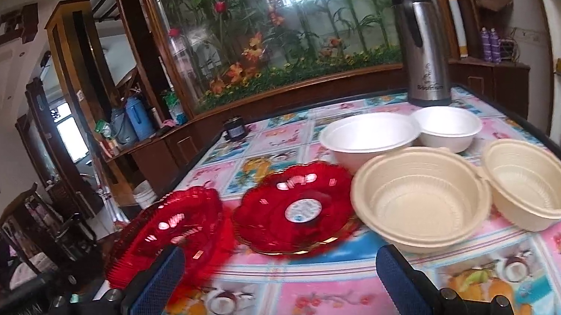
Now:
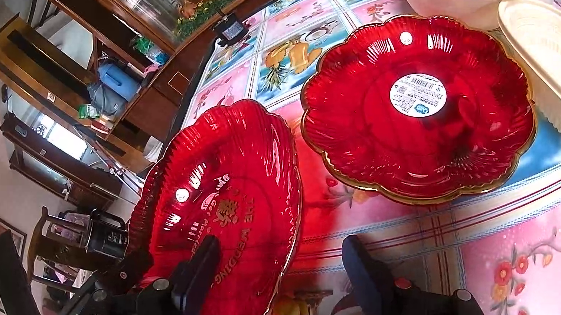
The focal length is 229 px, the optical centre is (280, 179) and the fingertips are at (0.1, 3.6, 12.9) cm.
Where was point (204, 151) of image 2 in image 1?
[184, 208]
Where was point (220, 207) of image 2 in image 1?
[181, 240]
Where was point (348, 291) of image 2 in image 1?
[224, 290]
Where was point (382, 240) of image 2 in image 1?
[247, 272]
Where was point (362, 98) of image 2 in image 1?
[274, 207]
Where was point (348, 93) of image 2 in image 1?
[266, 202]
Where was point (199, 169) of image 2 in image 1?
[177, 216]
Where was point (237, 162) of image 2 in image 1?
[200, 222]
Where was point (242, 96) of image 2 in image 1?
[219, 185]
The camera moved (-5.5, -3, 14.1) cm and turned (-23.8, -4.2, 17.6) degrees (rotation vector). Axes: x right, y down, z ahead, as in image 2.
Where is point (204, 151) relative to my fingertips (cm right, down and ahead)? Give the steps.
Match in image 1: (184, 208)
Lens distortion: too large to triangulate
Depth ~ 19.2 cm
Right of the camera ~ -6.6 cm
Down from the camera ~ -2.5 cm
From the fingertips = (right, down, depth) - fingertips = (-6.6, -2.5, 19.2) - (0.1, 3.6, 12.9) = (-6.7, -6.1, 6.3) cm
Between the fingers? no
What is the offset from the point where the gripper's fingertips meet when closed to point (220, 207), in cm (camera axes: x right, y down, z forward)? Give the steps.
Match in image 1: (181, 240)
Lens distortion: too large to triangulate
Depth ~ 18.2 cm
Right of the camera = (x - centre x) * depth / focal length = (220 - 280) * 18.2 / 229 = -4.8 cm
Down from the camera = (y - centre y) * depth / focal length = (207 - 179) * 18.2 / 229 = 2.2 cm
From the fingertips = (right, down, depth) - fingertips = (-4.8, 2.2, 18.2) - (0.1, 3.6, 12.9) = (-4.9, -1.4, 5.3) cm
Between the fingers? no
